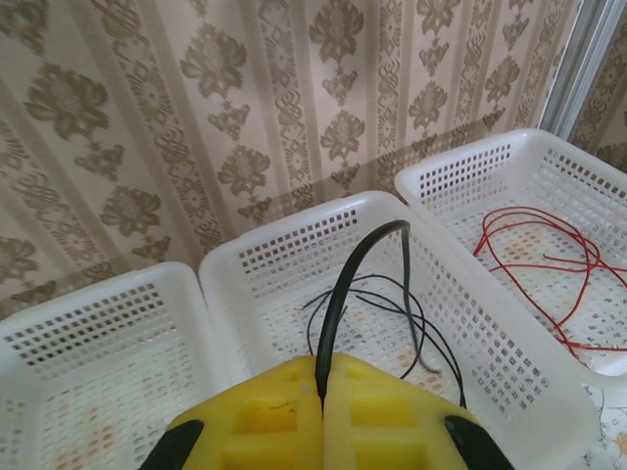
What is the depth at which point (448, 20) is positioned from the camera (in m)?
0.477

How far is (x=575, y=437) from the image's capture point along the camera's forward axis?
0.288 meters

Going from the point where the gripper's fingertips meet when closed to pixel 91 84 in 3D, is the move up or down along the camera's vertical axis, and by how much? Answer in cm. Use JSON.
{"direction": "up", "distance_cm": 17.4}

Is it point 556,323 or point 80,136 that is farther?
point 556,323

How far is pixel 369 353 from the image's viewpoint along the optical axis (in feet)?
1.494

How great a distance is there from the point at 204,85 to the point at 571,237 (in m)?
0.534

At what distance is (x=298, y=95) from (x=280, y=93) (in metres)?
0.023

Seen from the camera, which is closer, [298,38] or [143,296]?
[298,38]

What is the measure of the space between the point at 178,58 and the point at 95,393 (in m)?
0.392

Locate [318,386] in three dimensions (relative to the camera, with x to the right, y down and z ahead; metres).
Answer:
(0.000, 0.030, 0.076)

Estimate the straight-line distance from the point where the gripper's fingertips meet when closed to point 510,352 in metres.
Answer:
0.333

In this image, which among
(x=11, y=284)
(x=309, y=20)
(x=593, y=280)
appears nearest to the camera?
(x=309, y=20)

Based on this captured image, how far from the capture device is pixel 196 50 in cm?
37.0

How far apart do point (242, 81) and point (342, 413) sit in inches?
15.94

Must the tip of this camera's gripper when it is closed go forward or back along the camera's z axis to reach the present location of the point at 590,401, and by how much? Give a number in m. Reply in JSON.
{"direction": "forward", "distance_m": 0.208}

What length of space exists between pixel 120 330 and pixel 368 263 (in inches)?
13.18

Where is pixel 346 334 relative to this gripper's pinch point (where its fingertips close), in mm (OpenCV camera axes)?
(35, 89, 382)

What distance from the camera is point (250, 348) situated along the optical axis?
16.81 inches

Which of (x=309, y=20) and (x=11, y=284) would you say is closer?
(x=309, y=20)

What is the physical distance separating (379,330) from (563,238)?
0.312m

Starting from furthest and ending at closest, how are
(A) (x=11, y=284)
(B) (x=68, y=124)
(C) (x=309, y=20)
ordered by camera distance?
(A) (x=11, y=284) → (C) (x=309, y=20) → (B) (x=68, y=124)

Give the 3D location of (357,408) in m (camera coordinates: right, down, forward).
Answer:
(0.008, 0.033, 0.072)

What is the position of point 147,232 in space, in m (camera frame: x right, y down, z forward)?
(-0.210, -0.004, 0.471)

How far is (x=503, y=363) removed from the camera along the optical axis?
373mm

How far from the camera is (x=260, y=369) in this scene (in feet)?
1.386

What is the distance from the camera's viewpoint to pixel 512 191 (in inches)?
24.34

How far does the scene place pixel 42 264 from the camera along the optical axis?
1.425ft
